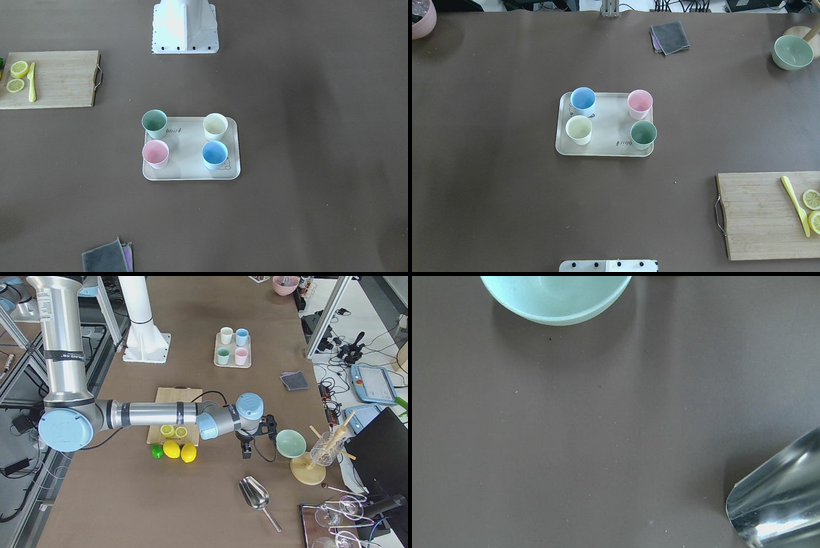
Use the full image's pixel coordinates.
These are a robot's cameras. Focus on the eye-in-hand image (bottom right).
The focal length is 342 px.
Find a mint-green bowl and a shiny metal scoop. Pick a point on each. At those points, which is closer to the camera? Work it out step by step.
Mint-green bowl: pixel (556, 277), depth: about 31.8 cm
Shiny metal scoop: pixel (786, 515), depth: about 27.0 cm
Comparison: 27.0 < 31.8
Closer: shiny metal scoop
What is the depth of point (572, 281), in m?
0.32
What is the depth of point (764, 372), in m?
0.29
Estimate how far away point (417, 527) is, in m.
0.32
